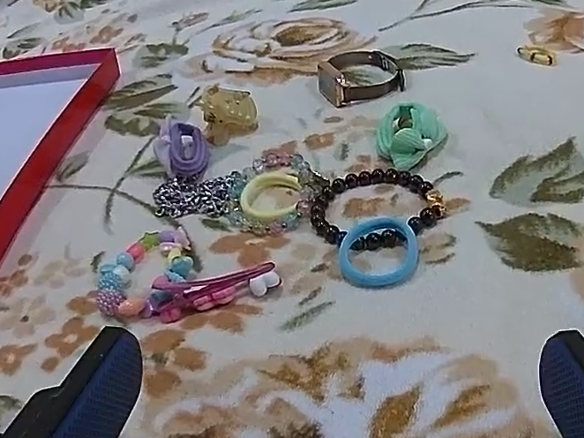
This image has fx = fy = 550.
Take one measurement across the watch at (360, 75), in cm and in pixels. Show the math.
Actual size ≈ 6.4 cm
Endpoints: (317, 86), (400, 65)
Apparent size = √((400 - 317)² + (86 - 65)²) = 86 px
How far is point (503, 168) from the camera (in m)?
0.295
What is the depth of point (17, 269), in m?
0.288
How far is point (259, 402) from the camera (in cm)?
19.4
